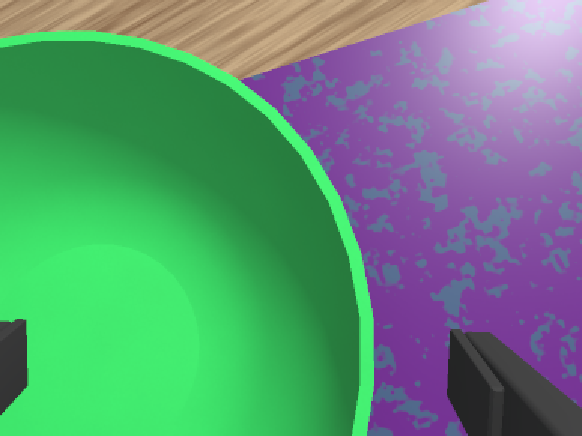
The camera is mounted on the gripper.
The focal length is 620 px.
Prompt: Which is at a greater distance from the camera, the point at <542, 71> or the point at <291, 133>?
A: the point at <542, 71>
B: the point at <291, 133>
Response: A

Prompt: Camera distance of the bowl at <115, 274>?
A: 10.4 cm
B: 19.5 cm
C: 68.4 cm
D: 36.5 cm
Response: B

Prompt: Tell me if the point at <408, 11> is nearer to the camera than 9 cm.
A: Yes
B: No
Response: B

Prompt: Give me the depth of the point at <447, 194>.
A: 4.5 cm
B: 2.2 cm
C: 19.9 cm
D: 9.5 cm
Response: C

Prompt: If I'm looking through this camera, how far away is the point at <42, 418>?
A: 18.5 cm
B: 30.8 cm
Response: A

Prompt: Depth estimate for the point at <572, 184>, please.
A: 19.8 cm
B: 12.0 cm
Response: A

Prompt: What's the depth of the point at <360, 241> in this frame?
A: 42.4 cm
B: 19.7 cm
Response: B

